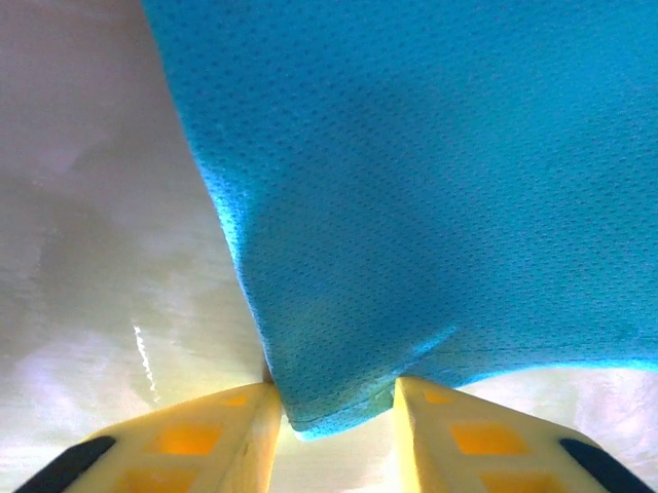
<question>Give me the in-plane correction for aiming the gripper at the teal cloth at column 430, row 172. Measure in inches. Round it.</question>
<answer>right by 1; up by 2</answer>
